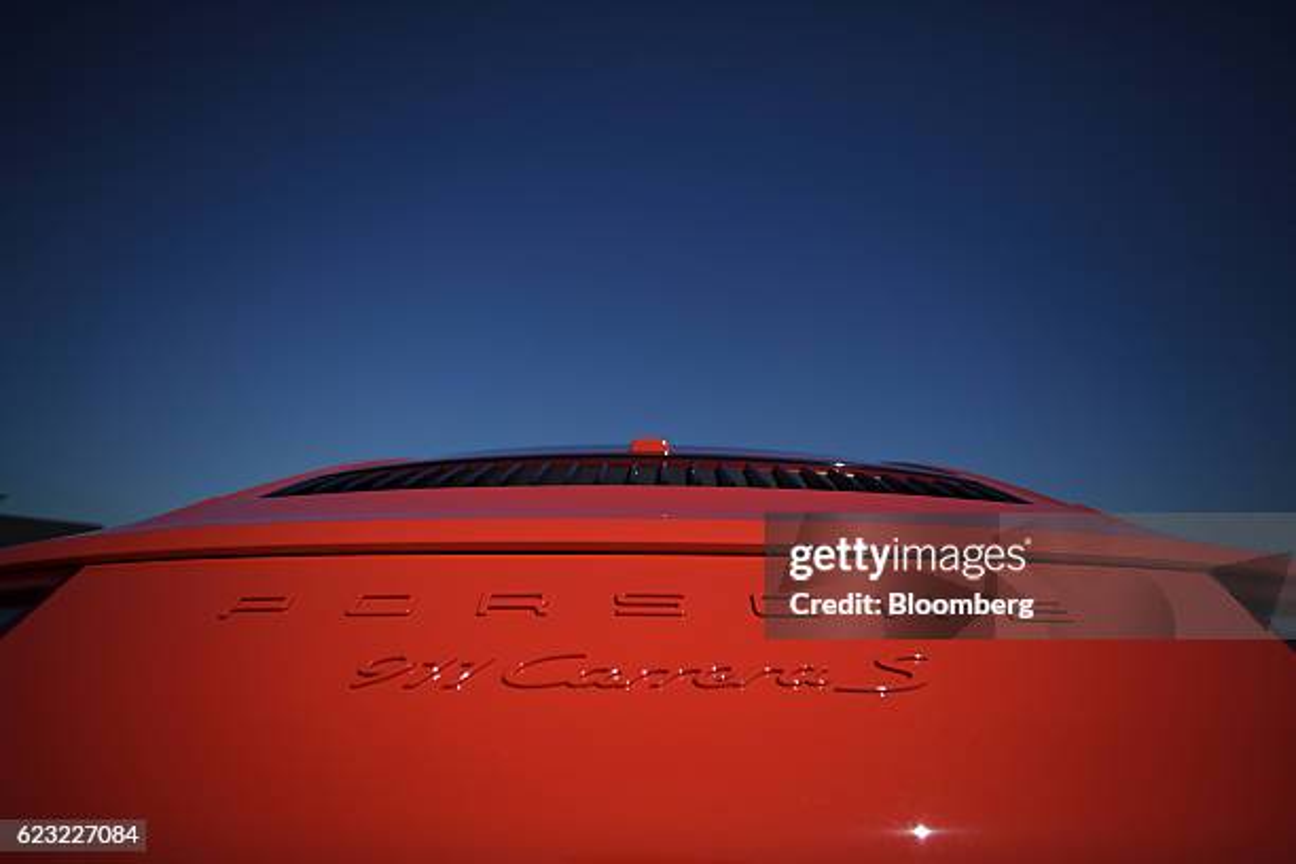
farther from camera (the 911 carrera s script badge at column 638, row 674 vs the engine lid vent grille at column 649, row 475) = engine lid vent grille
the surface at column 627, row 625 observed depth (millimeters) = 519
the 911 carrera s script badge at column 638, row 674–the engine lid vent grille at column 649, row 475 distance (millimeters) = 454
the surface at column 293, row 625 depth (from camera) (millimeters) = 520
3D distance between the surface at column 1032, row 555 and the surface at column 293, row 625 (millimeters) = 534
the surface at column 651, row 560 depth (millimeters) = 566
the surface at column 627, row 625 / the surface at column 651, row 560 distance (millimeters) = 61
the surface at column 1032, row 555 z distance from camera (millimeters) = 581
